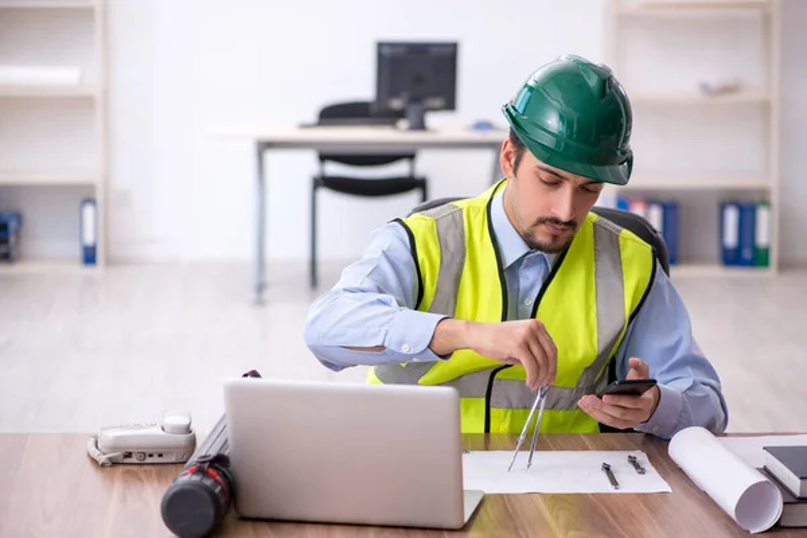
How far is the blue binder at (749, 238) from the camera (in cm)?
663.7
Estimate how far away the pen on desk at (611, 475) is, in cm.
172.5
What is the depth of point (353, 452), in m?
1.517
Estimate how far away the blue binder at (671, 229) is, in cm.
668.0
